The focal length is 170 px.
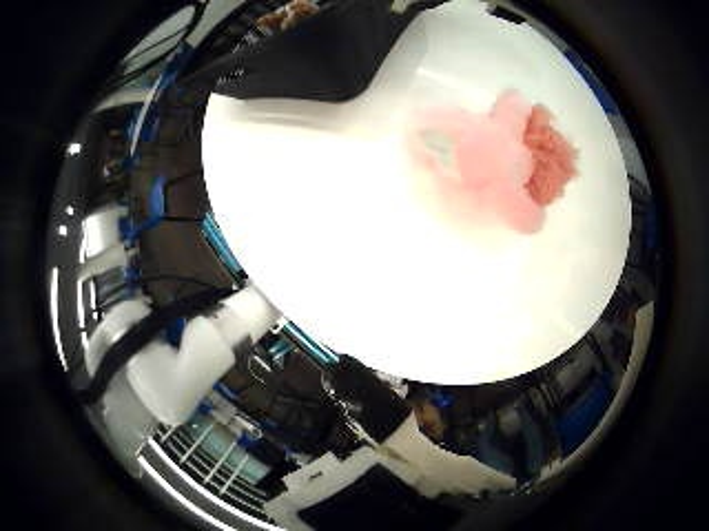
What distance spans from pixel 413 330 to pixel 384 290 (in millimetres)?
75

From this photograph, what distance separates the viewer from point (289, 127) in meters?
0.18

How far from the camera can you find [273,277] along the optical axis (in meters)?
0.26

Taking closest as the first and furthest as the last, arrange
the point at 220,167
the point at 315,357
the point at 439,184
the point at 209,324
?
the point at 439,184
the point at 209,324
the point at 220,167
the point at 315,357

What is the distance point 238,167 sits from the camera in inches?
8.67

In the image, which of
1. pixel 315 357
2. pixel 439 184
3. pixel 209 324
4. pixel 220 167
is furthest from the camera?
pixel 315 357

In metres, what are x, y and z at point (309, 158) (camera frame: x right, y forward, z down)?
(-0.056, 0.190, -0.134)

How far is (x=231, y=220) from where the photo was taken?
0.25 m

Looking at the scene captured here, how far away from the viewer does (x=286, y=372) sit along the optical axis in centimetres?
172.9

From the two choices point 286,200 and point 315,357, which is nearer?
point 286,200

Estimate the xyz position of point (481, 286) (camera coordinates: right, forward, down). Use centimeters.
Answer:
(16.3, 17.7, 3.2)

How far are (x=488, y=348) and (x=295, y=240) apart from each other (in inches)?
13.30

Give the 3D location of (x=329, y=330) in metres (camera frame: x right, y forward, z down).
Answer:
(-0.039, 0.262, 0.114)

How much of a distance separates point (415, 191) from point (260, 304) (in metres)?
0.30

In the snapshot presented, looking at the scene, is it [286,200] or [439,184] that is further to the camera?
[286,200]

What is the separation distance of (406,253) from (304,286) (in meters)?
0.16

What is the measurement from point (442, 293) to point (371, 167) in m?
0.18

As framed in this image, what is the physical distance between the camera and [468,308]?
18.9 cm

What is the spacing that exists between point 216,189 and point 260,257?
171 millimetres

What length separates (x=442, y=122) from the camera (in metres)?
0.14

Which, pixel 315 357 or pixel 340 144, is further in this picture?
pixel 315 357

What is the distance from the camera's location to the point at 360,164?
0.584ft

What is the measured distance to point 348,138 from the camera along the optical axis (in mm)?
171
